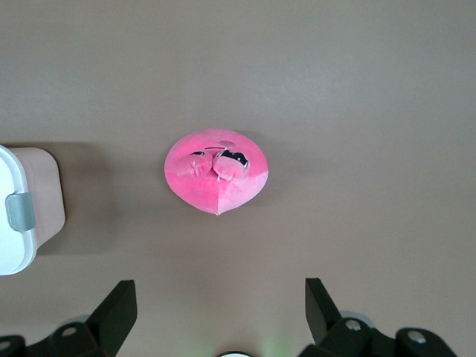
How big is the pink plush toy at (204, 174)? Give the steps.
Physical span ≈ 17.4 cm
Edges: (172, 191), (259, 147)
Apparent span = √((259 − 172)² + (191 − 147)²) = 97 px
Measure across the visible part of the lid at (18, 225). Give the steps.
Physical span ≈ 19.7 cm
Edges: (18, 161), (18, 271)
Apparent span = 271 − 161 = 110 px
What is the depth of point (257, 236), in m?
0.636
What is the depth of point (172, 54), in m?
0.562
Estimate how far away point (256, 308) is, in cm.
67.2
